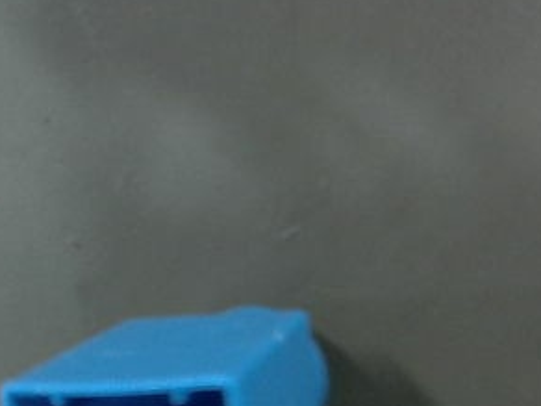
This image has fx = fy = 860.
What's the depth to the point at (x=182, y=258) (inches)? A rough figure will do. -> 6 in
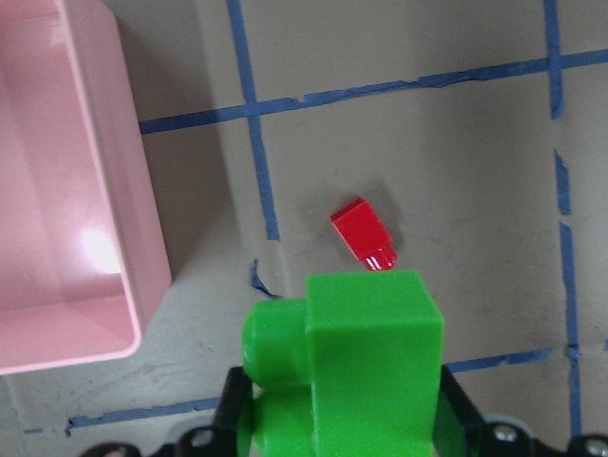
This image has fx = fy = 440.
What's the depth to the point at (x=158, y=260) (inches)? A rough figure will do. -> 13 in
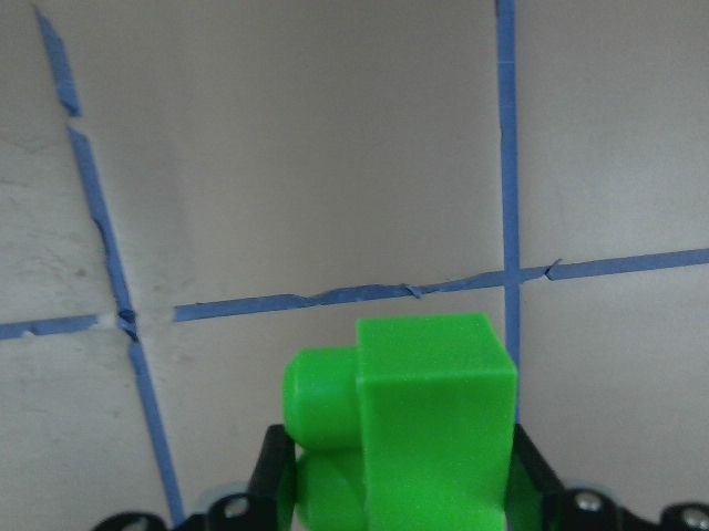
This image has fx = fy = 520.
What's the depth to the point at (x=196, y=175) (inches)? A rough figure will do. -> 11 in
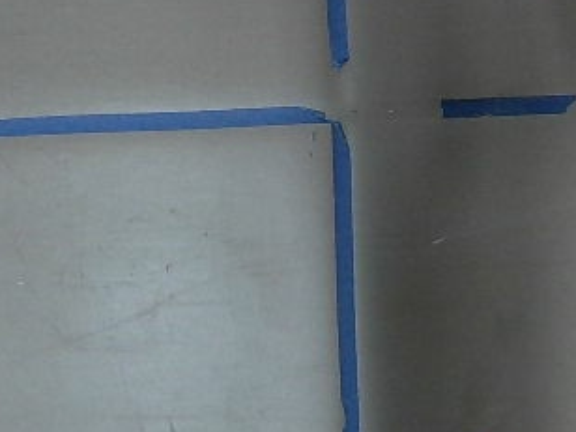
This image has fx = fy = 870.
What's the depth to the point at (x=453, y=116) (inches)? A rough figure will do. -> 19 in
